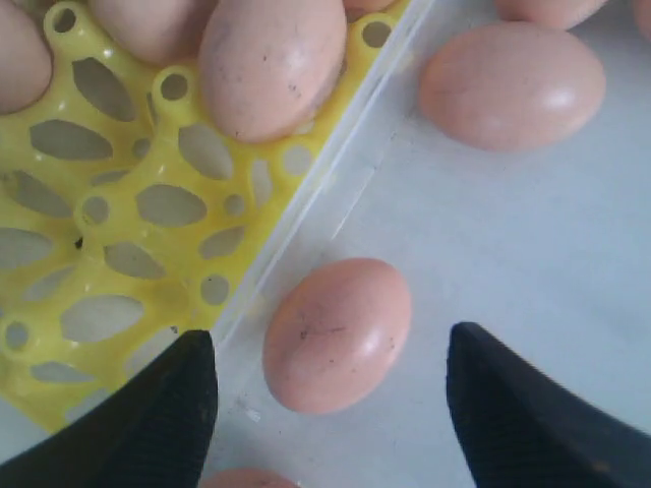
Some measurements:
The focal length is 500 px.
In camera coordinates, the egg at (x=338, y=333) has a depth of 15.6 cm.
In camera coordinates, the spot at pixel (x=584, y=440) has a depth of 7.0 cm.
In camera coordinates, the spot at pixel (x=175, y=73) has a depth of 16.4 cm.
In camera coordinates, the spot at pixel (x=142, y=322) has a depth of 18.6 cm.
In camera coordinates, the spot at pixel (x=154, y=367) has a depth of 9.7 cm.
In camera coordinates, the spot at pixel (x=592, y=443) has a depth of 6.9 cm.
